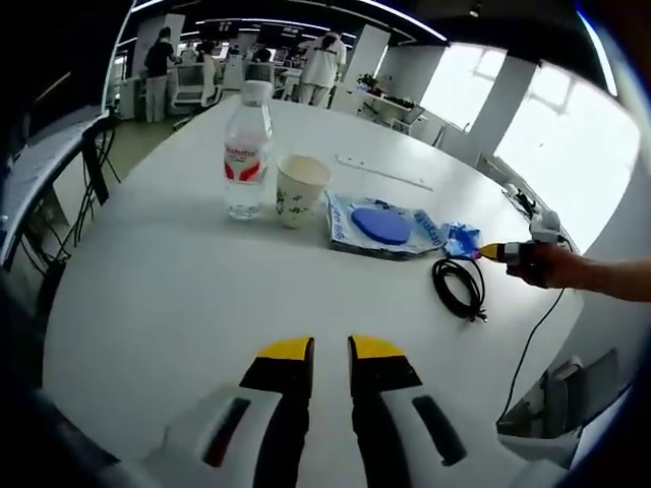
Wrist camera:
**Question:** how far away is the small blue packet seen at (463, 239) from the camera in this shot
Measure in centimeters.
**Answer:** 39.9

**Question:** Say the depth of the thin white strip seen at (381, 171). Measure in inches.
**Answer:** 20.4

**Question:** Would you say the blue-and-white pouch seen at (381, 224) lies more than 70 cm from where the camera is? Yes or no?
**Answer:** No.

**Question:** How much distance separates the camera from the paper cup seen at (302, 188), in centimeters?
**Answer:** 23.5

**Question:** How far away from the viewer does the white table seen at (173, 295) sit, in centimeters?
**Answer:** 17.4

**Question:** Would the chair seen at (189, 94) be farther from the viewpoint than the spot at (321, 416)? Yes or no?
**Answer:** Yes.

